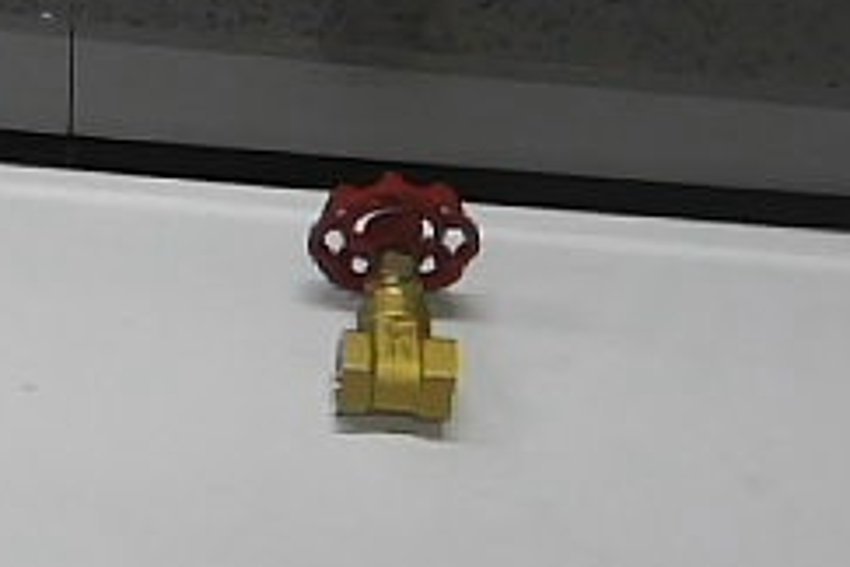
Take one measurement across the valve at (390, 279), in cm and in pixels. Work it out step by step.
Physical size ≈ 7.3 cm
Edges: (380, 410), (398, 176)
Size in the image = √((398 − 380)² + (410 − 176)²) = 235 px
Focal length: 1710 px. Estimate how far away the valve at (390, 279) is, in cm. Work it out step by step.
Depth = focal length × physical size ÷ size in the image = 1710 × 7.3 ÷ 235 = 53.1 cm
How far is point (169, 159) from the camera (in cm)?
59.3
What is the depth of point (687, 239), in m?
0.587
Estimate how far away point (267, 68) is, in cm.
56.5
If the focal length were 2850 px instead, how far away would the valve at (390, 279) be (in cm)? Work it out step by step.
Depth = focal length × physical size ÷ size in the image = 2850 × 7.3 ÷ 235 = 88.5 cm
